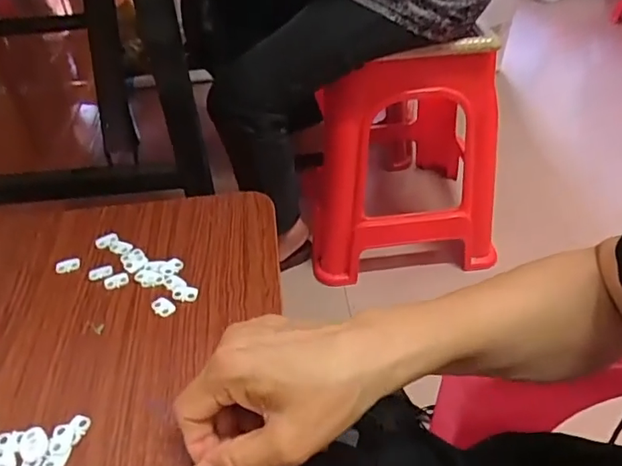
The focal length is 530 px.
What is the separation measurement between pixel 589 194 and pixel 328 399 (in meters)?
1.99

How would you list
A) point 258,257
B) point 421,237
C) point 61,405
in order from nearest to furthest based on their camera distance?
point 61,405 → point 258,257 → point 421,237

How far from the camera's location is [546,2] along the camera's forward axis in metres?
2.28

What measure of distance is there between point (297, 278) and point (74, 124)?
2.686ft

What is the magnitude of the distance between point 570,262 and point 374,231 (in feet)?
2.15

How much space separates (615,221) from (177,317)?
197.6 centimetres

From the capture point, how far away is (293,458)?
0.884 feet

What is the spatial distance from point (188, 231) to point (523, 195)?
1.72 meters

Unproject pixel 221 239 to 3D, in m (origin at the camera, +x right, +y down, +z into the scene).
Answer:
(-0.077, 0.005, 0.454)

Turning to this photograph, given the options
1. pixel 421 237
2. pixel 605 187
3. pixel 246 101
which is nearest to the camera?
pixel 246 101

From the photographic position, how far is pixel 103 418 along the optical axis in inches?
13.28

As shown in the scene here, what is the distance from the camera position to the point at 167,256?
43.7cm

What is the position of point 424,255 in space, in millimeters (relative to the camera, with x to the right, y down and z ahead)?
(249, 49, 1162)

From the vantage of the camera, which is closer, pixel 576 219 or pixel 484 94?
pixel 484 94

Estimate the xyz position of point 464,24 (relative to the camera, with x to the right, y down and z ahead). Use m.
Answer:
(0.242, -0.328, 0.834)

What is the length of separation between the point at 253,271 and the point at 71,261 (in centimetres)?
15.4

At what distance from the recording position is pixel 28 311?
0.41 m

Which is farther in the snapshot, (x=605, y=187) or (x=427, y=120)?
(x=605, y=187)

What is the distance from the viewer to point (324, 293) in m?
1.07

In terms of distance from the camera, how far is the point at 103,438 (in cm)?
32.8

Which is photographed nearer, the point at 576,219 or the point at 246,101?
the point at 246,101

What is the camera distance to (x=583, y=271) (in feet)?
1.19

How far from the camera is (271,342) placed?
28.5 cm
